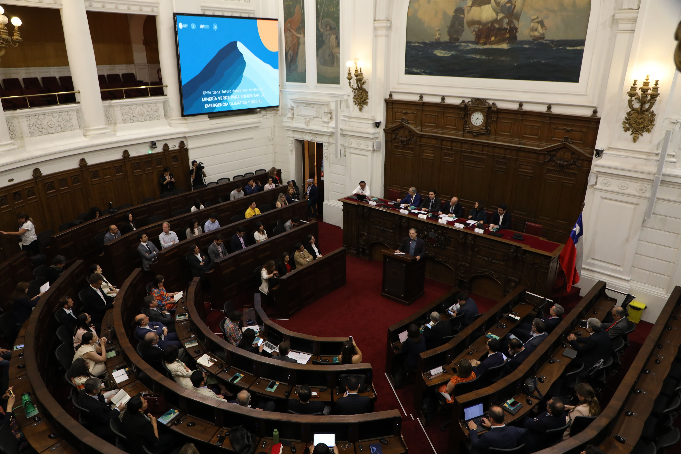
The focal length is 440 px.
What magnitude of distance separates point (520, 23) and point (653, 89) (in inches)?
115

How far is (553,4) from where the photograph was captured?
8.59 meters

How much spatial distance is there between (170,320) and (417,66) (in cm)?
792

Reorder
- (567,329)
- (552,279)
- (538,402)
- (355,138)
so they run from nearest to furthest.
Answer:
1. (538,402)
2. (567,329)
3. (552,279)
4. (355,138)

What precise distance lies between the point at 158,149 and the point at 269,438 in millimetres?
9367

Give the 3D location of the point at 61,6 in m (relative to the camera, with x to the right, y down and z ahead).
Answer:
(-6.04, -4.76, 9.62)

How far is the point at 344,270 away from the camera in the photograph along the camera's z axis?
9.52 meters

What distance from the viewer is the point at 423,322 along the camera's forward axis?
7.07m

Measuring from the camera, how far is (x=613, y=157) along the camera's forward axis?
26.6 feet

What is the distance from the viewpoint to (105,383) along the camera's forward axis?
5301mm

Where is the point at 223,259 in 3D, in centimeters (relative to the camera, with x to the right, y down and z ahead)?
(-220, 61, 839)

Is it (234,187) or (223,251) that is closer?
(223,251)

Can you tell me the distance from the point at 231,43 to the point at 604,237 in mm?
10354

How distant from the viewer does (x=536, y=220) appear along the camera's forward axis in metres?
9.66

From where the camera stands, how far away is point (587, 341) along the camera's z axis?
5.95 metres

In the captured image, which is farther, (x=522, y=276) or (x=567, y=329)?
(x=522, y=276)

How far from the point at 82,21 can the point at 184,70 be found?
2467 mm

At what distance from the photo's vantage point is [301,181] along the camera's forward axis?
14.5m

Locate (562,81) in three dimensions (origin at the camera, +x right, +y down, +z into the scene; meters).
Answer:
(4.39, -2.86, 8.77)

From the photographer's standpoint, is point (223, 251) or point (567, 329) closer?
point (567, 329)

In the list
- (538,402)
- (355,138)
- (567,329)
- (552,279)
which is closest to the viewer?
(538,402)

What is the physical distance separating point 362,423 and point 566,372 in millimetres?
3196

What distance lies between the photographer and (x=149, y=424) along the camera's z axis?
442 centimetres
